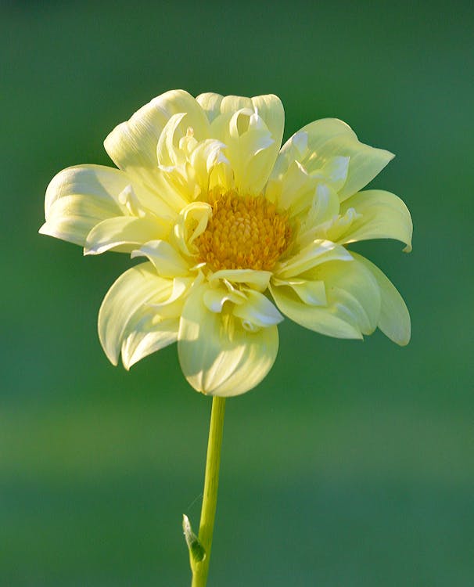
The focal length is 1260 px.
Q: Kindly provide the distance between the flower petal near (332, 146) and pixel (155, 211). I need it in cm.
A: 4.8 cm
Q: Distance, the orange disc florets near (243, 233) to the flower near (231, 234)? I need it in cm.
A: 0.3 cm
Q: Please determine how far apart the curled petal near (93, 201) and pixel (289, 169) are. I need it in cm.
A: 4.8 cm
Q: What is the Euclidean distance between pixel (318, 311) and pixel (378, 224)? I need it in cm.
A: 2.7 cm
